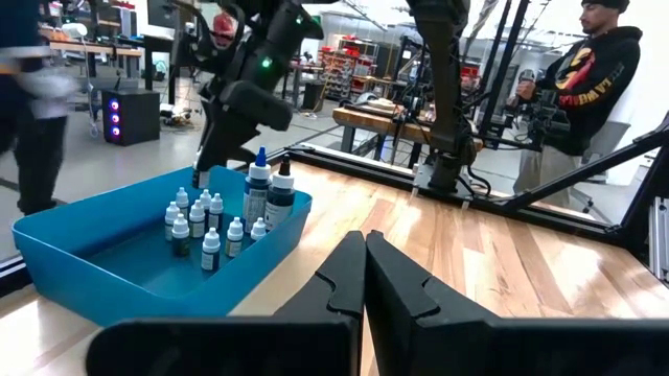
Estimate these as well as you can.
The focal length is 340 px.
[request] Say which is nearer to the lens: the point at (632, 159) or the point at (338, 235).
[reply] point at (338, 235)
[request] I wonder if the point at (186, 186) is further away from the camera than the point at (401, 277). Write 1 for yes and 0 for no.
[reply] 1
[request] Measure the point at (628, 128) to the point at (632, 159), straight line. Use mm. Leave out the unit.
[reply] 3177
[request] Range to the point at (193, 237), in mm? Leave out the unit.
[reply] 436
